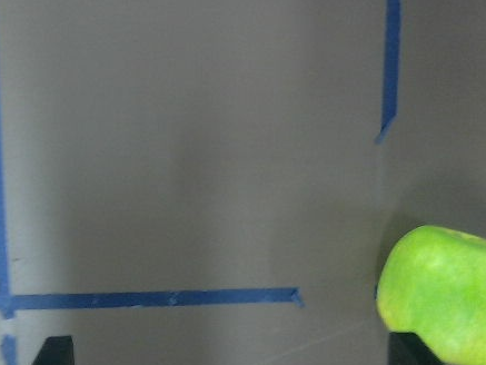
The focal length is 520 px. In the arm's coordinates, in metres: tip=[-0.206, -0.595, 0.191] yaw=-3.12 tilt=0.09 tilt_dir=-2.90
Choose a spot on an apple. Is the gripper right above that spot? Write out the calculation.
Apple: pixel (455, 288)
Where the gripper would land: (182, 217)
Error right in the picture ≈ 0.163 m
Error up in the picture ≈ -0.040 m
Picture right, in the arm's axes = (cos(yaw), sin(yaw)) = (cos(-3.12), sin(-3.12)) = (-1.000, -0.022)
Picture up, in the arm's axes = (-sin(yaw), cos(yaw)) = (0.022, -1.000)
Move = error right × picture right + error up × picture up = 0.163 × (-1.000, -0.022) + (-0.040) × (0.022, -1.000) = (-0.164, 0.036) m
Goal = tip + move = (-0.206, -0.595) + (-0.164, 0.036) = (-0.370, -0.559) m
Distance to move = √((-0.164)² + 0.036²) = 0.168 m
Lined up (within 0.02 m)? 0.168 ≥ 0.02, so no
